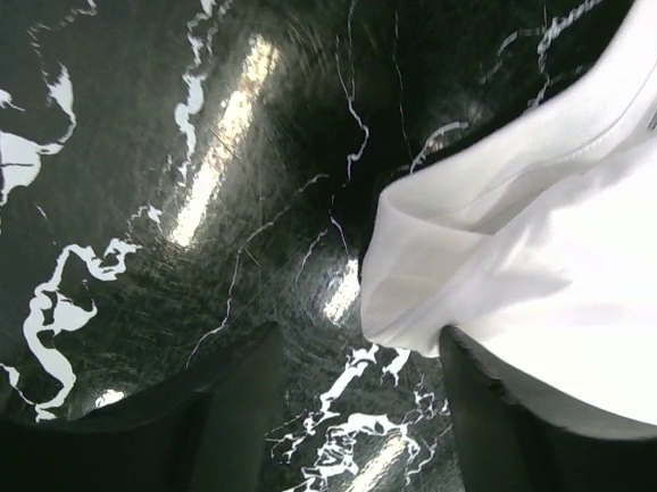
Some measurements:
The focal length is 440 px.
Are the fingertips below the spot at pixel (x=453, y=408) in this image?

No

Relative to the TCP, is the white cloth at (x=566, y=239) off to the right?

Yes

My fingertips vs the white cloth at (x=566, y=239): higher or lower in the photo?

Lower

